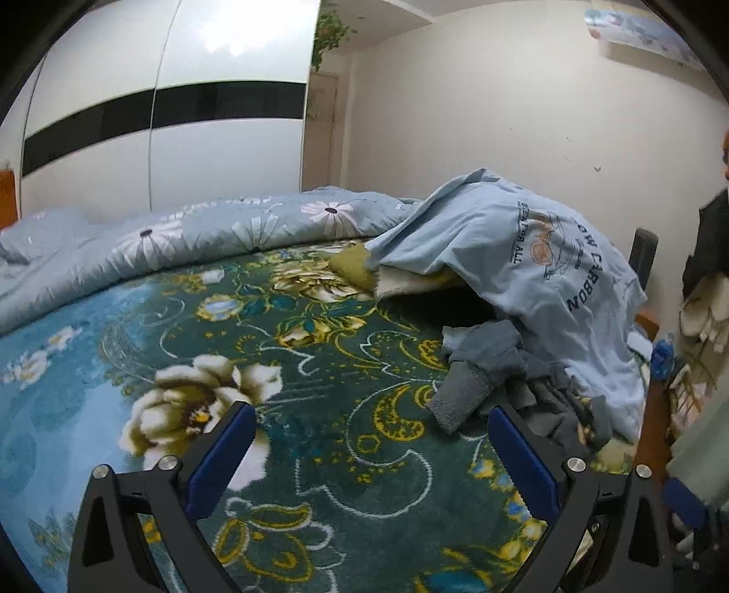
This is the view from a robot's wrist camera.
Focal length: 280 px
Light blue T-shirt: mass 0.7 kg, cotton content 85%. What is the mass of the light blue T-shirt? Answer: 0.7 kg
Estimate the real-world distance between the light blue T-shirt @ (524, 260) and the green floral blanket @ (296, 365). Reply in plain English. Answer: roughly 9.7 in
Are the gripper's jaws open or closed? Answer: Open
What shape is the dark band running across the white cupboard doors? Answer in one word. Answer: Rectangular
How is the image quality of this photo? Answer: Slightly soft and grainy
